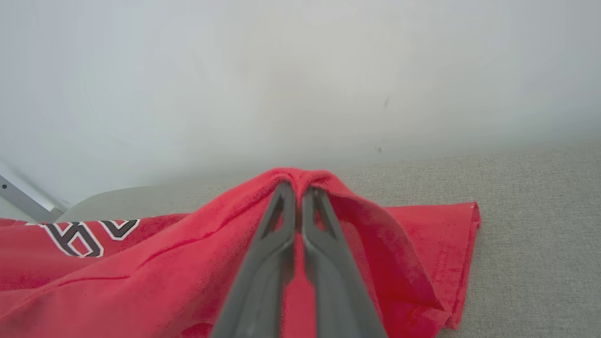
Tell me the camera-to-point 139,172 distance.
Approximately 74.4 cm
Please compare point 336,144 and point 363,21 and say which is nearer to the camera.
Point 363,21
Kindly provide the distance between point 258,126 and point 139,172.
Approximately 37.3 cm
